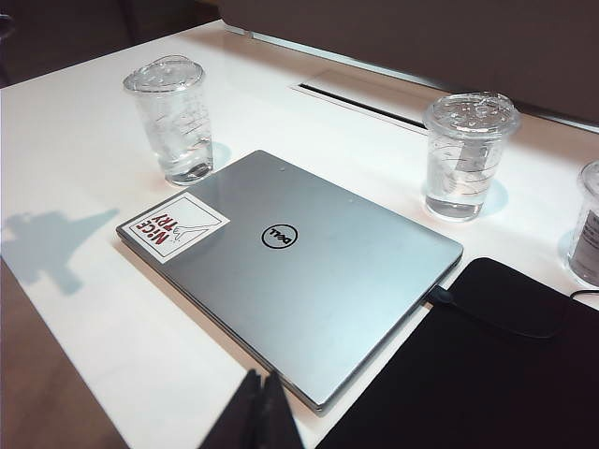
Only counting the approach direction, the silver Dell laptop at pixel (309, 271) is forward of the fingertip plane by 277 millimeters.
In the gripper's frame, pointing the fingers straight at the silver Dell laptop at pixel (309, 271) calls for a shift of 8 millimeters to the right and 184 millimeters down.
